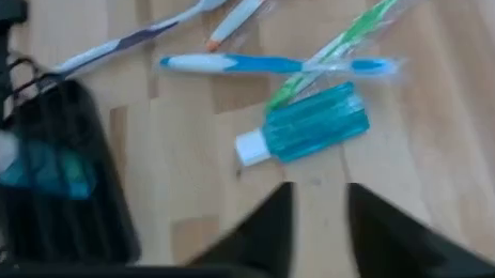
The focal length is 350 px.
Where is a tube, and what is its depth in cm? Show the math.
Pixel: (304, 126)
Endpoints: (237, 155), (362, 104)
Size in the image = √((362 - 237)² + (155 - 104)²) = 135 px
Physical size ≈ 9.0 cm
Depth = focal length × physical size / size in the image = 350 × 9.0 / 135 = 23.3 cm
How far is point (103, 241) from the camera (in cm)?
23.7
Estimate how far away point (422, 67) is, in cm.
25.3
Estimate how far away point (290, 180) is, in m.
0.24
